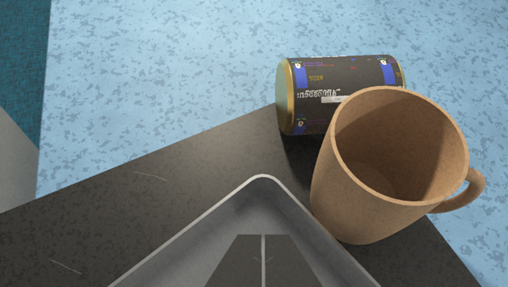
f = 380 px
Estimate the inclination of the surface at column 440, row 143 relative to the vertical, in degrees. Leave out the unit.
1

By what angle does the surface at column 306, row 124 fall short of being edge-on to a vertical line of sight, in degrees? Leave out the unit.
10

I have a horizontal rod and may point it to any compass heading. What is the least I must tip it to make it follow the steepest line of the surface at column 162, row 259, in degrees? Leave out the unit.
90

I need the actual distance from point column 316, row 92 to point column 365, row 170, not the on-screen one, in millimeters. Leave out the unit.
93

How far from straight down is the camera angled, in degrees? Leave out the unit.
31

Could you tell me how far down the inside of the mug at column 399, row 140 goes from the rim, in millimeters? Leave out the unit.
104

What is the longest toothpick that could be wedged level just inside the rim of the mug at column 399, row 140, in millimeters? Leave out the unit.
89

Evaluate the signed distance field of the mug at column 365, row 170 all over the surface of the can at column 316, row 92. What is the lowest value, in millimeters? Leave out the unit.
16

